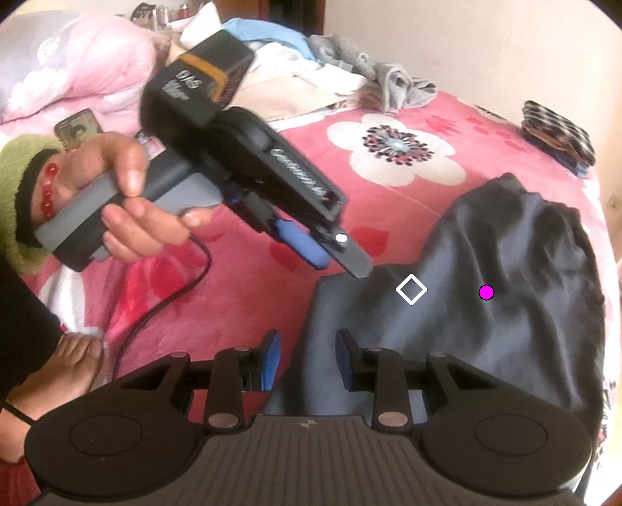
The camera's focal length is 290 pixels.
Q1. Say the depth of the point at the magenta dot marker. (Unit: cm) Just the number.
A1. 22.6

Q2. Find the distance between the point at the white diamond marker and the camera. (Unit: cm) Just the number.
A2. 22.1

